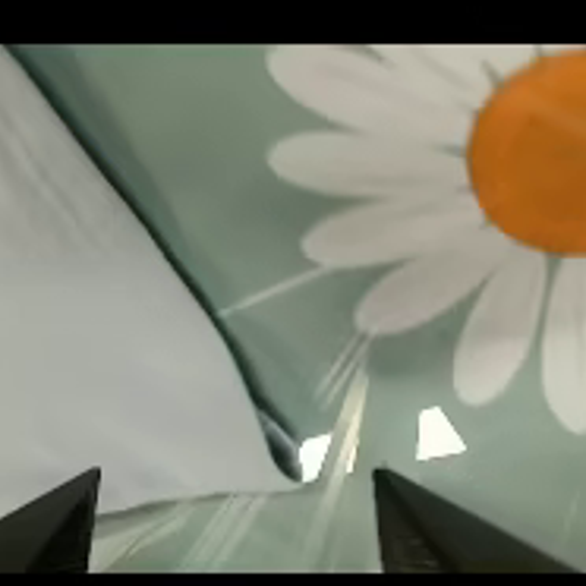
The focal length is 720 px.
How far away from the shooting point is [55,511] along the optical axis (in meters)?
0.153

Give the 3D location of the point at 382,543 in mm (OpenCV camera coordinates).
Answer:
(23, 65, 186)

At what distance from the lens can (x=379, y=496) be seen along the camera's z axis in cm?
18.7

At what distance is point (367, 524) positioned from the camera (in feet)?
0.780

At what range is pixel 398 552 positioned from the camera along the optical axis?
0.175 m

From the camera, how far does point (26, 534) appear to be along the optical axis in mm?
141

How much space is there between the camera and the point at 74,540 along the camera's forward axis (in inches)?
6.43

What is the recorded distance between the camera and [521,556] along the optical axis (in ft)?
0.459

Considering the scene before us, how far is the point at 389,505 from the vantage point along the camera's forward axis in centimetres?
18.0

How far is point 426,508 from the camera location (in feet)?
0.541
